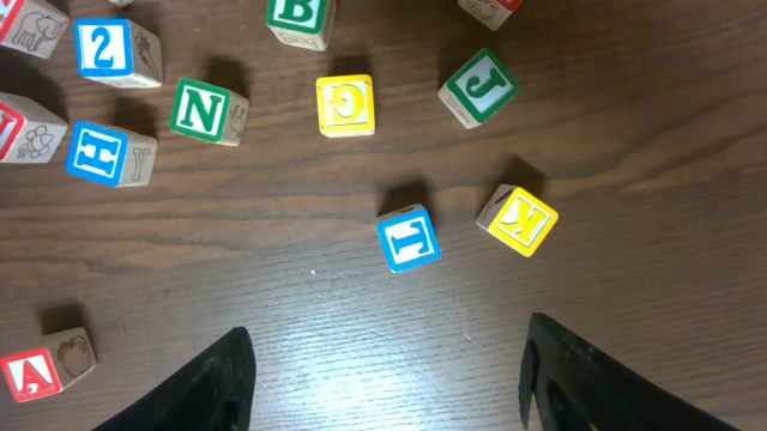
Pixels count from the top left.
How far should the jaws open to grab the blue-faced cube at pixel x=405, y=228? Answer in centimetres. 2.9 centimetres, roughly.
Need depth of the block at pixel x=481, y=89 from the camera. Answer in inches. It's about 8.2 inches away.
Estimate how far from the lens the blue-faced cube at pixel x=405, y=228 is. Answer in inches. The camera is 8.6 inches from the blue-faced cube at pixel x=405, y=228.
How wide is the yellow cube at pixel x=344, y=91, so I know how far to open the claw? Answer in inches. Around 1.2 inches, I'd say.
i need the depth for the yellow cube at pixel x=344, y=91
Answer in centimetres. About 20.9 centimetres from the camera.
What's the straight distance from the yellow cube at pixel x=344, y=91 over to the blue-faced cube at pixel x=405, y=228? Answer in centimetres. My estimate is 8.1 centimetres.
